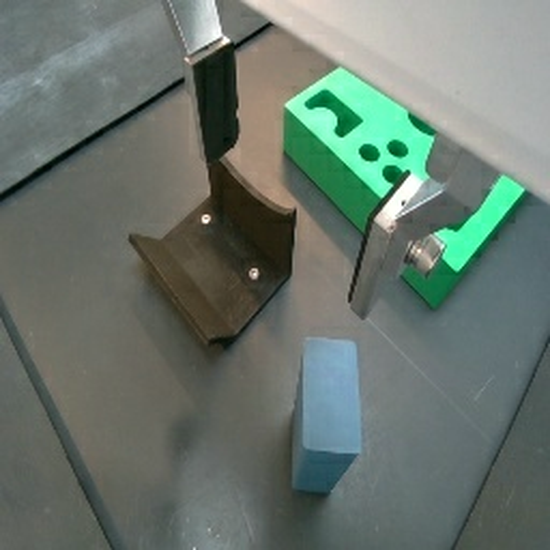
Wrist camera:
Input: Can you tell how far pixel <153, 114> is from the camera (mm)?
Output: 456 mm.
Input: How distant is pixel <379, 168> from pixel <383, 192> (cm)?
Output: 2.6 cm.
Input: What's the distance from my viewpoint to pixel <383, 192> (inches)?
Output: 12.8 in.
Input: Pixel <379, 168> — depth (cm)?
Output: 34.1 cm.
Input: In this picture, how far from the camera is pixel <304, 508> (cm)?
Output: 25.5 cm.
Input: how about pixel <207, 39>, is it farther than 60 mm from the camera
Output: Yes.
